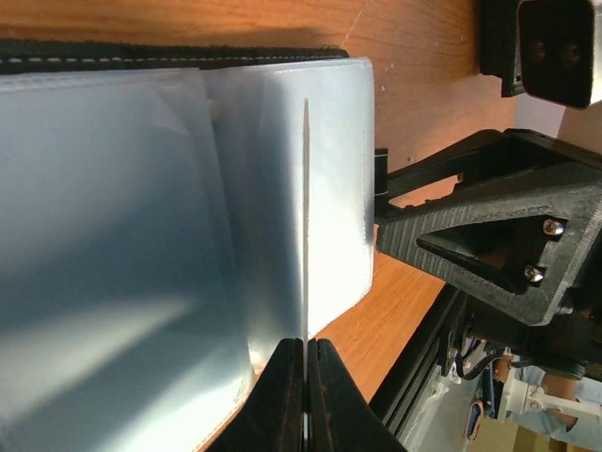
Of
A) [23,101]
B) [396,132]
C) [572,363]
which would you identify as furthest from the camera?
[572,363]

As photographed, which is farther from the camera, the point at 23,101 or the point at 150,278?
the point at 150,278

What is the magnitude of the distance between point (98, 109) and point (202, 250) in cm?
4.6

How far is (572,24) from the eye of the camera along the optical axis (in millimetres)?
137

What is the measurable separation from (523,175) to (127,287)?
14.1cm

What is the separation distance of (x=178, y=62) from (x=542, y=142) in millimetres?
158

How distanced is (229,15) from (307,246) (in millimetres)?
70

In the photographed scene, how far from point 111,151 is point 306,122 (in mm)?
54

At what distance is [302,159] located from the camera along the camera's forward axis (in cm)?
11.0

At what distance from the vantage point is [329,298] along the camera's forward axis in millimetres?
137

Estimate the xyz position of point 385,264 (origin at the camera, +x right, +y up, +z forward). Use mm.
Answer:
(54, -23, 229)

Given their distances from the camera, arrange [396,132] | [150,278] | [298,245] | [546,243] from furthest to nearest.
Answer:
[396,132] → [546,243] → [298,245] → [150,278]

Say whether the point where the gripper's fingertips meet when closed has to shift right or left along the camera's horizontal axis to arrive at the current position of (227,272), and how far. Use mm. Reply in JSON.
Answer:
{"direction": "left", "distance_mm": 23}

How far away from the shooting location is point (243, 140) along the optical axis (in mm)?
103

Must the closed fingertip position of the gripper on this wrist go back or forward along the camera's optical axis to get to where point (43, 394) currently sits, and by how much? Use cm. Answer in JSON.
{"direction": "back", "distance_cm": 1.9}

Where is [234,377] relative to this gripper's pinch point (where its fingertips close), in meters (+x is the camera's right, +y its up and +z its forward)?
(-0.022, -0.015, 0.027)

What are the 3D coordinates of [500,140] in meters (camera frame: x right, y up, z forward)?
(0.096, 0.041, 0.173)

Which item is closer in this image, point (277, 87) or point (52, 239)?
point (52, 239)

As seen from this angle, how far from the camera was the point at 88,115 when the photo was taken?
74 millimetres

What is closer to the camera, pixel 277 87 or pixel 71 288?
pixel 71 288

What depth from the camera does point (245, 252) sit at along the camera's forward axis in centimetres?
11.5

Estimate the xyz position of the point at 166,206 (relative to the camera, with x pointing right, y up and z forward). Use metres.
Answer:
(-0.033, 0.005, 0.093)

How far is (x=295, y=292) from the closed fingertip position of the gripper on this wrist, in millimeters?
26

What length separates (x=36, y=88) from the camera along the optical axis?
0.219ft

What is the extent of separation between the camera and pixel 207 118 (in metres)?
0.100

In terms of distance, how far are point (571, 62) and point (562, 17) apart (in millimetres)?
17

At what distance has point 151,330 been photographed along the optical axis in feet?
0.309
